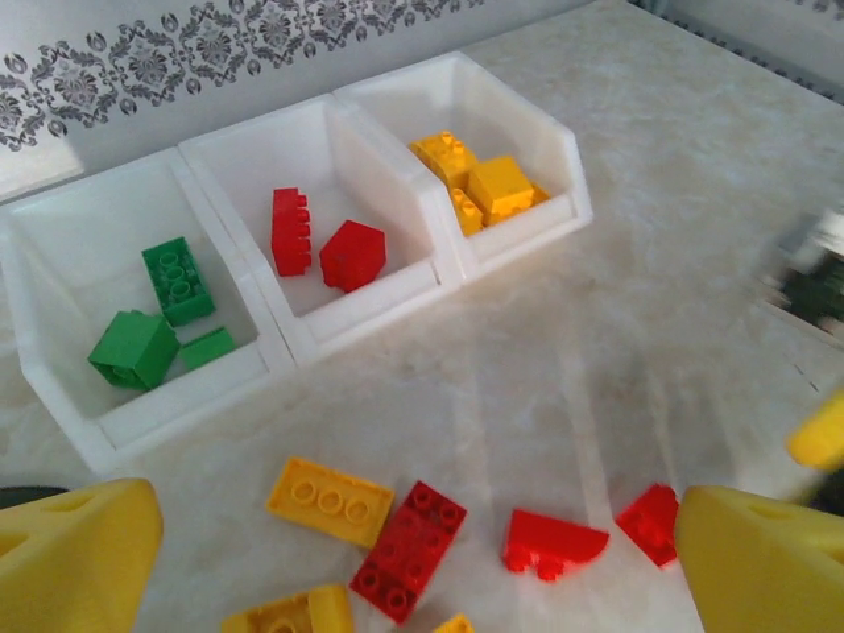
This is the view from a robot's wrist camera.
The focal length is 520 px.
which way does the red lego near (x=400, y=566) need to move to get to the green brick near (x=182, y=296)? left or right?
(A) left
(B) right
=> A
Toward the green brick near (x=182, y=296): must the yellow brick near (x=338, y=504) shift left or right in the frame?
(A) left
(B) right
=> A
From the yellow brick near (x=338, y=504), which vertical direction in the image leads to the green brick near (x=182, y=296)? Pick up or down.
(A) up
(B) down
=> A
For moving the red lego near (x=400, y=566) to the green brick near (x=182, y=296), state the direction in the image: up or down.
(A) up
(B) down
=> A
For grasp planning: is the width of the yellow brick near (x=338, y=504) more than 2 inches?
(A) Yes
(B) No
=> B
